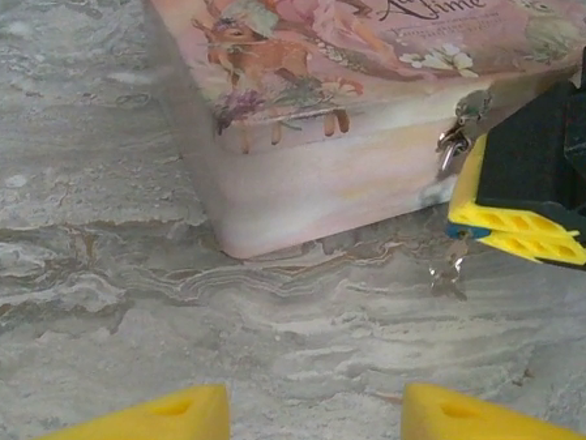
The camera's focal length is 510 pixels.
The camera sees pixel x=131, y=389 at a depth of 21.2 centimetres.
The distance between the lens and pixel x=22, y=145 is 30.5 centimetres.
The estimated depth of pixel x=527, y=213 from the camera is 18.1 centimetres.
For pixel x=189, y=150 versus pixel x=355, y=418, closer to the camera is pixel x=355, y=418.
